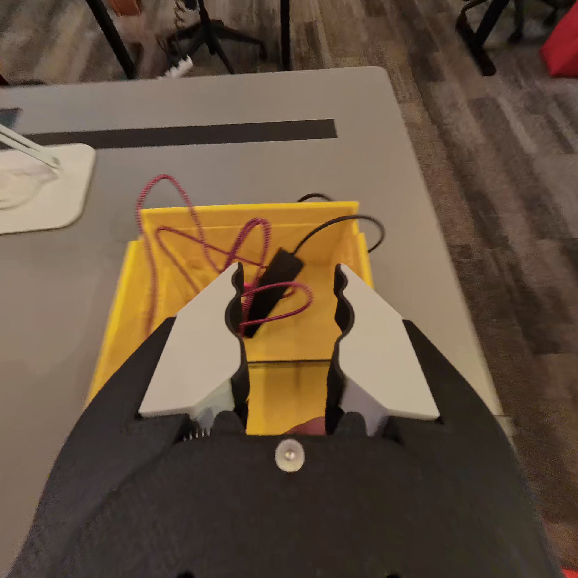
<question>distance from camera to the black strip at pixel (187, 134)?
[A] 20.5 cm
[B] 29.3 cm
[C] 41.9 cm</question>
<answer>C</answer>
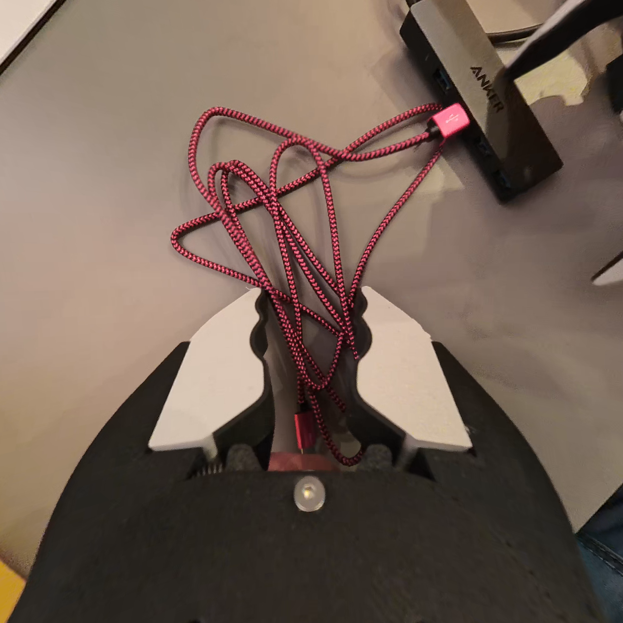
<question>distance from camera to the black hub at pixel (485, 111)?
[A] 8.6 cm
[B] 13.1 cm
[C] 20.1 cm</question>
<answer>B</answer>
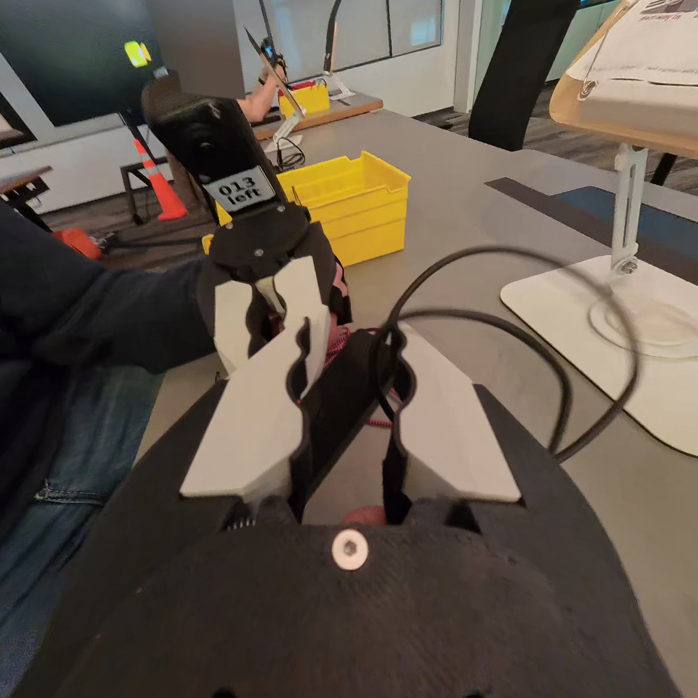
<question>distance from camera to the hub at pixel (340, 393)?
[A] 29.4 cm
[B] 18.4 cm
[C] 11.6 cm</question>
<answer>A</answer>
